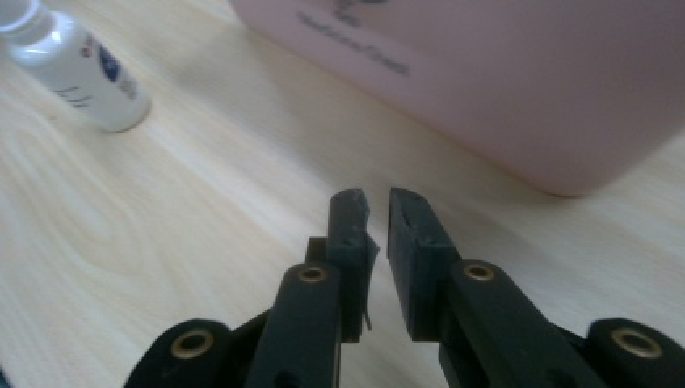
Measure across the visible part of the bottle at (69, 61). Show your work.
Real span ≈ 3.0 cm
Edge pixels: (50, 88), (91, 34)
Span in pixels = √((91 − 50)² + (88 − 34)²) = 68 px
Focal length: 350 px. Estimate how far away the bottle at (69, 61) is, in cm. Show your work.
Depth = focal length × real span / span in pixels = 350 × 3.0 / 68 = 15.4 cm
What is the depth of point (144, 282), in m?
0.148
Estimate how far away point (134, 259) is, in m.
0.153
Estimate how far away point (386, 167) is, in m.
0.151
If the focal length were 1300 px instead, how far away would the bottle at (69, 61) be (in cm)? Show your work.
Depth = focal length × real span / span in pixels = 1300 × 3.0 / 68 = 57.4 cm
